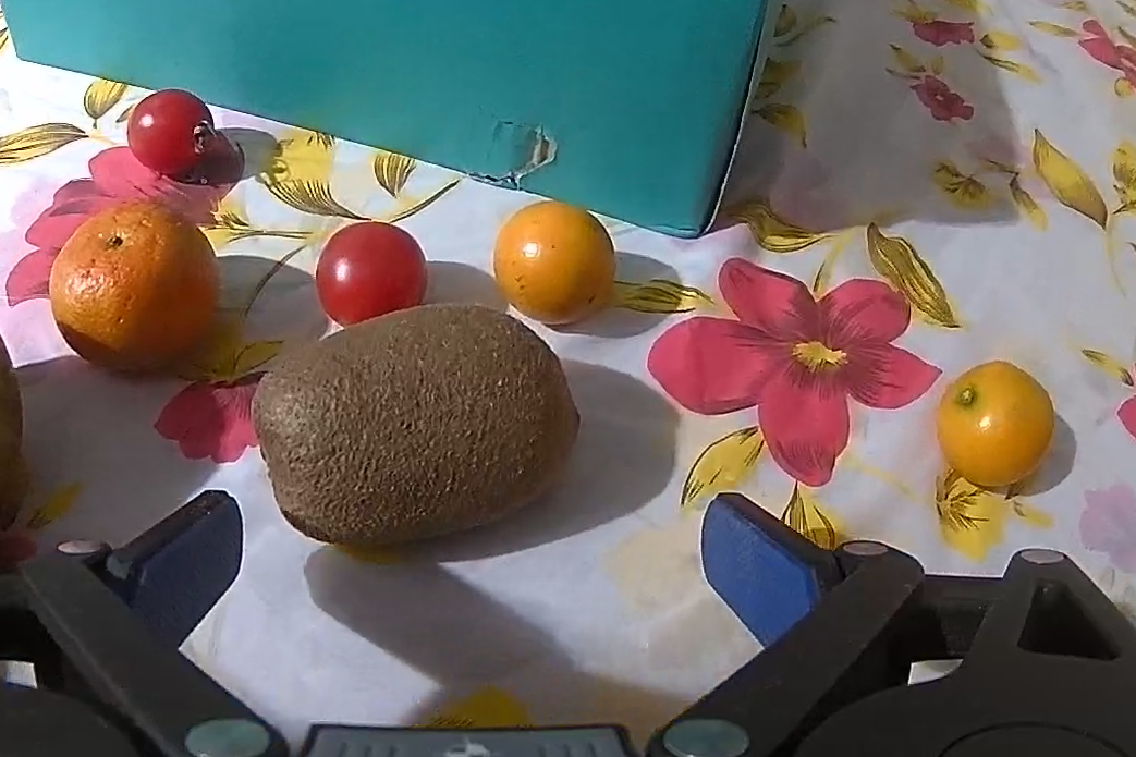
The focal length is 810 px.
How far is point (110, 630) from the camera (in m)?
0.071
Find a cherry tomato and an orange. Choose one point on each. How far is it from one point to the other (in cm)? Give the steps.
Cherry tomato: pixel (368, 269), depth: about 19.8 cm
Orange: pixel (132, 279), depth: about 18.1 cm
Difference in the image plane: about 5.5 cm
Depth difference = 19.8 - 18.1 = 1.7 cm
Straight-line distance = sqrt(difference in the image plane^2 + depth difference^2) = sqrt(5.5^2 + 1.7^2) = 5.8 cm
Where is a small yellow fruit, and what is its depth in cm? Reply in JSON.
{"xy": [998, 417], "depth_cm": 16.8}
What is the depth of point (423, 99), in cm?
23.5
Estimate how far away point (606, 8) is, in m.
0.188
